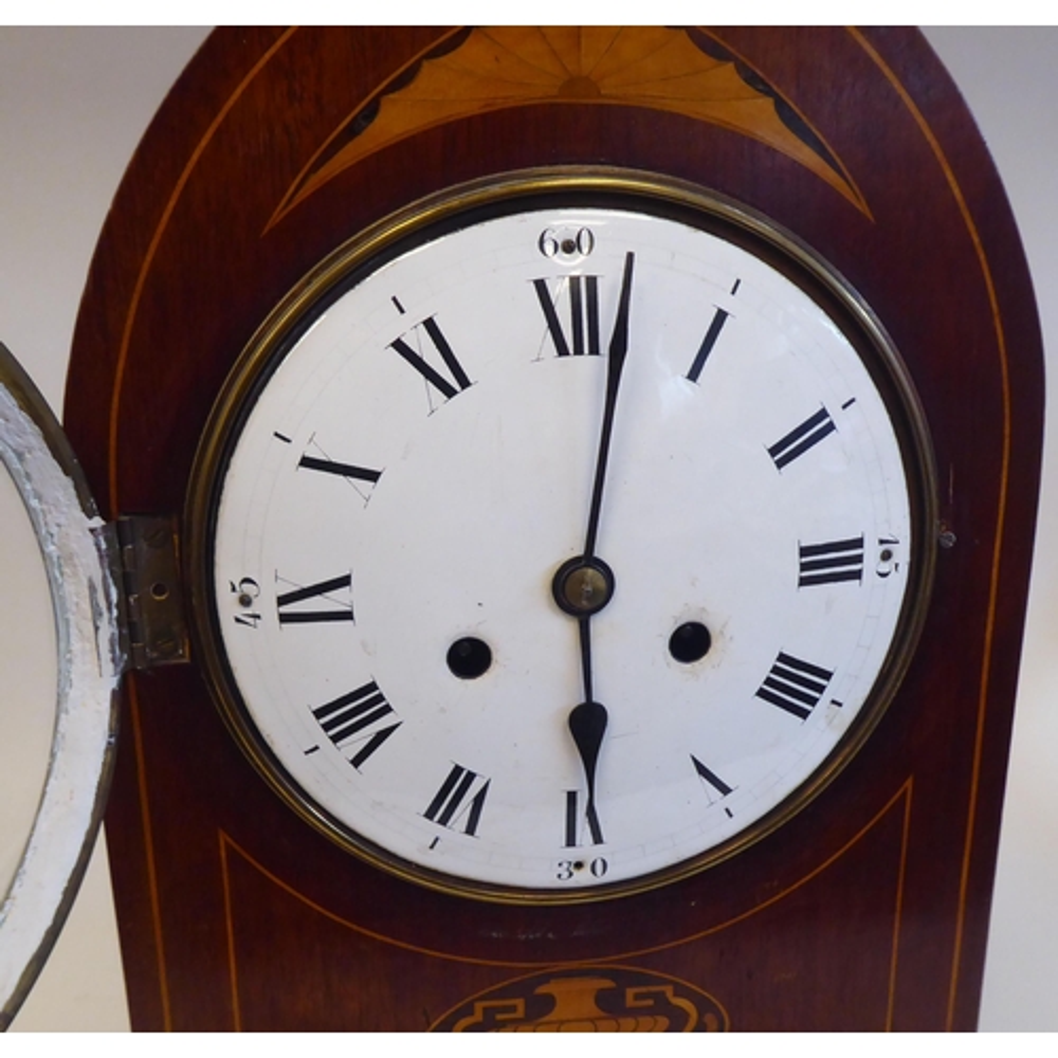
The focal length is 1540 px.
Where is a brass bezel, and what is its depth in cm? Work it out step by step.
Position in the image: (470, 212)
Edge pixels: (191, 587), (902, 365)
Size in the image = √((902 - 191)² + (587 - 365)²) = 745 px
Physical size ≈ 12.3 cm
Depth = focal length × physical size / size in the image = 1540 × 12.3 / 745 = 25.4 cm
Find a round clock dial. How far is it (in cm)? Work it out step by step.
Position in the image: (561, 538)
Edge pixels: (238, 735), (879, 335)
Size in the image = √((879 - 238)² + (735 - 335)²) = 756 px
Physical size ≈ 12.7 cm
Depth = focal length × physical size / size in the image = 1540 × 12.7 / 756 = 25.9 cm
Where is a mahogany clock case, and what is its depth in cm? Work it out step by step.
Position in the image: (422, 138)
Edge pixels: (549, 37), (599, 1010)
Size in the image = √((599 - 549)² + (1010 - 37)²) = 974 px
Physical size ≈ 17.2 cm
Depth = focal length × physical size / size in the image = 1540 × 17.2 / 974 = 27.2 cm
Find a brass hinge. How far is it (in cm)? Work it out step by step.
Position in the image: (151, 591)
Edge pixels: (144, 517), (157, 665)
Size in the image = √((157 - 144)² + (665 - 517)²) = 149 px
Physical size ≈ 2.5 cm
Depth = focal length × physical size / size in the image = 1540 × 2.5 / 149 = 25.8 cm
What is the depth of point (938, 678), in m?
0.287
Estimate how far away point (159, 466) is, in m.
0.257
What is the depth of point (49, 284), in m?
0.249
